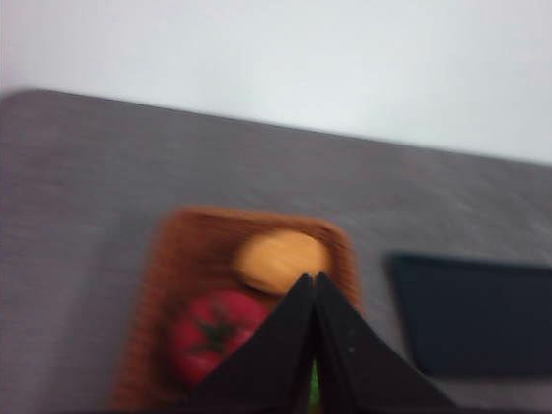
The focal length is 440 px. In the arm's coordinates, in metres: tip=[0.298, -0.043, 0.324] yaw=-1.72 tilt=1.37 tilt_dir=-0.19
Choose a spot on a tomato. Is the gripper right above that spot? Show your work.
Tomato: at (212, 335)
Spot straight below the gripper: below the image
Gap right in the image: about -0.037 m
Gap up in the image: about 0.144 m
Image right, in the arm's axes = (cos(yaw), sin(yaw)) = (cos(-1.72), sin(-1.72)) = (-0.149, -0.989)
Image up, in the arm's axes = (-sin(yaw), cos(yaw)) = (0.989, -0.149)
Move = gap right * image right + gap up * image up = -0.037 * (-0.149, -0.989) + 0.144 * (0.989, -0.149) = (0.148, 0.015) m
Target = tip + move = (0.298, -0.043) + (0.148, 0.015) = (0.446, -0.028) m
Distance to move = sqrt(0.148^2 + 0.015^2) = 0.149 m
Lined up (within 0.02 m)? 0.149 >= 0.02, so no
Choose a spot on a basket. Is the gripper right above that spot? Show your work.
Basket: at (152, 308)
Spot straight below the gripper: below the image
Gap right in the image: about -0.091 m
Gap up in the image: about 0.170 m
Image right, in the arm's axes = (cos(yaw), sin(yaw)) = (cos(-1.72), sin(-1.72)) = (-0.149, -0.989)
Image up, in the arm's axes = (-sin(yaw), cos(yaw)) = (0.989, -0.149)
Move = gap right * image right + gap up * image up = -0.091 * (-0.149, -0.989) + 0.170 * (0.989, -0.149) = (0.182, 0.065) m
Target = tip + move = (0.298, -0.043) + (0.182, 0.065) = (0.480, 0.022) m
Distance to move = sqrt(0.182^2 + 0.065^2) = 0.193 m
Lined up (within 0.02 m)? 0.193 >= 0.02, so no
